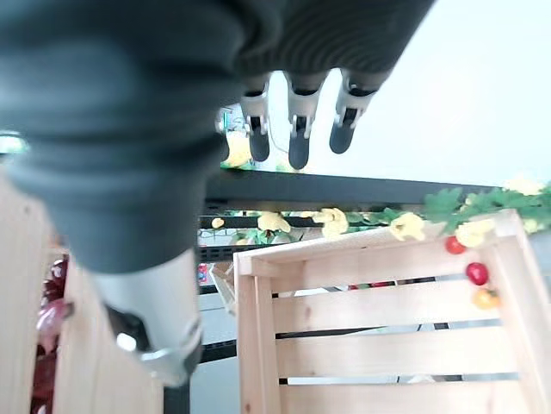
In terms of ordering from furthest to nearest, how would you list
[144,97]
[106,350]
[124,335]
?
[106,350], [124,335], [144,97]

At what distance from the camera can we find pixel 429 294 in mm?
413

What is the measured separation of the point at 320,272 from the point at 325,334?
0.103 metres

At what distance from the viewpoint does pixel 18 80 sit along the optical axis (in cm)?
3.9

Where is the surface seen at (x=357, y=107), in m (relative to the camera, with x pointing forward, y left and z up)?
(0.140, -0.049, 0.058)

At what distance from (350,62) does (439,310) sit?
0.443 m

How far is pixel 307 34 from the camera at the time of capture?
2.35 inches

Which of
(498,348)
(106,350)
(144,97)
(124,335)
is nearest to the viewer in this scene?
(144,97)

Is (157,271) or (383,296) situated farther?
(383,296)

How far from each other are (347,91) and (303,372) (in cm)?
43.9

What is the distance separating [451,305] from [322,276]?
19.3cm

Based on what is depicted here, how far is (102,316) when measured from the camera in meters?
0.139

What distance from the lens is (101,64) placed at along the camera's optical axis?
38 mm

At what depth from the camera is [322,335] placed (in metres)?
0.451

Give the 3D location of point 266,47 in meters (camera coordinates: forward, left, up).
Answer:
(0.060, -0.001, 0.038)

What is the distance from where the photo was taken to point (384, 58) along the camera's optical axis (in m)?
0.073

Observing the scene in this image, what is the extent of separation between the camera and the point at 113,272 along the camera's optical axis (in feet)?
0.179

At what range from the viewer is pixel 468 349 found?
37.2 cm

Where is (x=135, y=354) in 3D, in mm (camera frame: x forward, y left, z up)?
(66, 31, -32)

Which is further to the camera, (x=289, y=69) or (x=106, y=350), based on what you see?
(x=106, y=350)

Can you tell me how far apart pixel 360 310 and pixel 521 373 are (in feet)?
0.665

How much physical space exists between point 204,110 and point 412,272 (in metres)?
0.466
